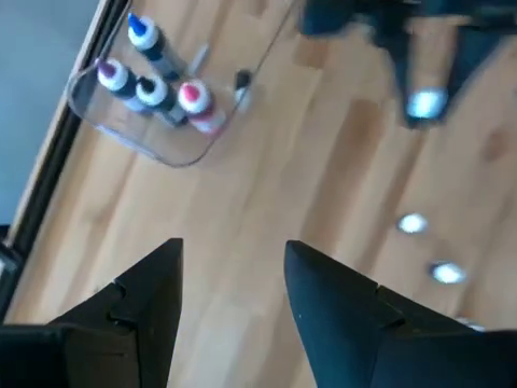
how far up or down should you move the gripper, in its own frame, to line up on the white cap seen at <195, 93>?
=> up: 3.5 cm
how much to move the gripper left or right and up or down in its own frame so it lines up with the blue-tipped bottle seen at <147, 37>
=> left: 7.4 cm and up: 8.8 cm
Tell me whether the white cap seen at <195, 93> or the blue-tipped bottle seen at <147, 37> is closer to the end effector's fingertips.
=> white cap
